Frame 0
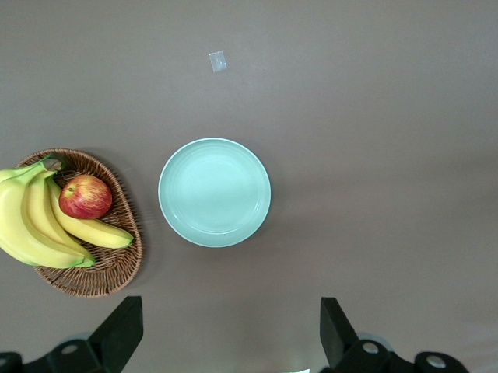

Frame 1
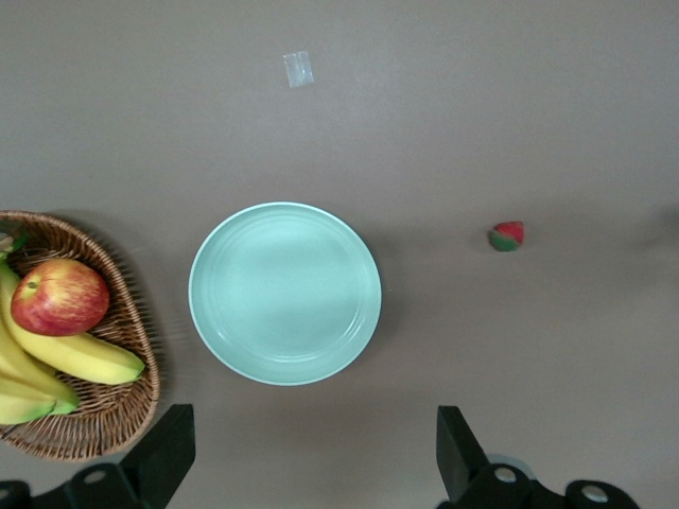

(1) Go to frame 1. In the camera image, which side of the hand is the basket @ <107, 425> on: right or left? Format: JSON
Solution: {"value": "left"}
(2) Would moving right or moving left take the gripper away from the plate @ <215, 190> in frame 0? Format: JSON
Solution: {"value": "right"}
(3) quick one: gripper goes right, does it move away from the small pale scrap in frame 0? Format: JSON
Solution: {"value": true}
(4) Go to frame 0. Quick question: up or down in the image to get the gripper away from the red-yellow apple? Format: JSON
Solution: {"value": "down"}
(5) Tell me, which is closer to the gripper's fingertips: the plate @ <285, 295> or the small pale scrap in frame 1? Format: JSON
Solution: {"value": "plate"}
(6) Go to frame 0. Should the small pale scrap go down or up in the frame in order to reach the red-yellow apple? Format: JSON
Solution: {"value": "down"}
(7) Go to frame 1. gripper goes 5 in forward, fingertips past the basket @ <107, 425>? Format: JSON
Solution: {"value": false}
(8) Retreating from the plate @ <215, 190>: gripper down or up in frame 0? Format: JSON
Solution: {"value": "down"}
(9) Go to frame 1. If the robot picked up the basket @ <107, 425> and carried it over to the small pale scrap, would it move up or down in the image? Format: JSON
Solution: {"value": "up"}
